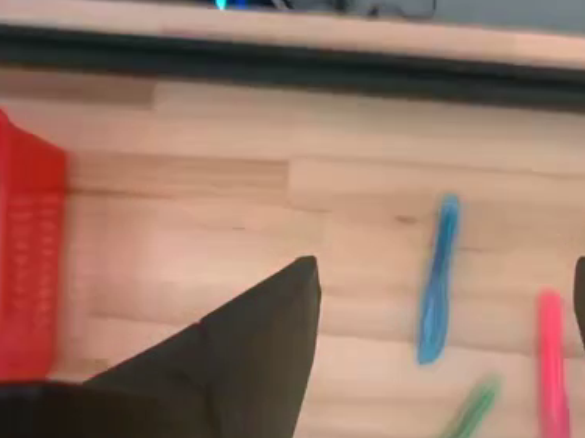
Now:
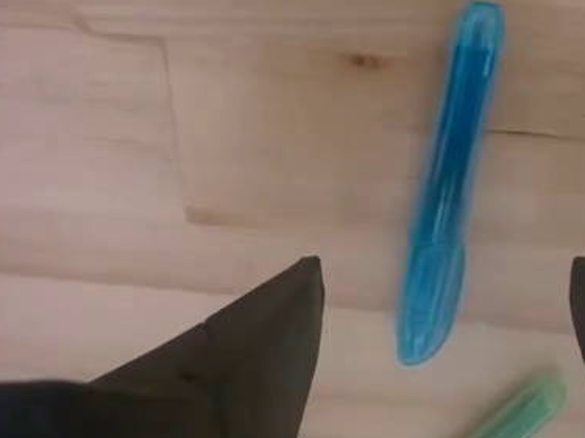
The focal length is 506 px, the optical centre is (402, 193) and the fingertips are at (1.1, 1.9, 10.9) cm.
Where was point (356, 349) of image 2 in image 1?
[395, 365]
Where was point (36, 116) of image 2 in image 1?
[259, 242]
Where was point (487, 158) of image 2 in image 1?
[456, 260]
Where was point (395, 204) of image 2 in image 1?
[415, 284]
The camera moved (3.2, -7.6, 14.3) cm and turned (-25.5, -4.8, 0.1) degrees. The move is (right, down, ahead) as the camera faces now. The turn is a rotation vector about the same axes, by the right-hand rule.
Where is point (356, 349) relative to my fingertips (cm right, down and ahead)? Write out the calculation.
Match in image 1: (395, 365)
Lens distortion: small
Corrected for the turn = (395, 365) rotated by (25.5, 4.8, -0.1) degrees = (438, 133)
Disparity in y = 133 - 349 = -216 px
Pixels from centre = 133 - 193 = -60 px
Depth = (focal length × move down - pixels from centre × move ahead) / disparity = (506 × (-7.6) - (-60) × 14.3) / (-216) = (-3845.6 - (-858)) / (-216) = -2987.6 / (-216) = 13.8 cm
Right of the camera = (x - centre x) × depth / focal length = (356 - 402) × 13.8 / 506 = -1.3 cm
Down from the camera = (y - centre y) × depth / focal length = (349 - 193) × 13.8 / 506 = 4.3 cm
Offset = (right, down, depth) - fingertips = (-1.3, 4.3, 13.8) - (1.1, 1.9, 10.9) = (-2.4, 2.4, 2.9) cm
Is that point where the fingertips would close? no
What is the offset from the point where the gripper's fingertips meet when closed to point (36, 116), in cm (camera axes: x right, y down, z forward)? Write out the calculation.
Match in image 1: (259, 242)
Lens distortion: small
Corrected for the turn = (259, 242) rotated by (25.5, 4.8, -0.1) degrees = (297, 11)
Disparity in x = 297 - 36 = 261 px
Pixels from centre = 297 - 402 = -105 px
Depth = (focal length × move right - pixels from centre × move ahead) / disparity = (506 × 3.2 - (-105) × 14.3) / 261 = (1619.2 - (-1501.5)) / 261 = 3120.7 / 261 = 12.0 cm
Right of the camera = (x - centre x) × depth / focal length = (36 - 402) × 12.0 / 506 = -8.7 cm
Down from the camera = (y - centre y) × depth / focal length = (116 - 193) × 12.0 / 506 = -1.8 cm
Offset = (right, down, depth) - fingertips = (-8.7, -1.8, 12.0) - (1.1, 1.9, 10.9) = (-9.8, -3.7, 1.1) cm
Is that point where the fingertips would close? no
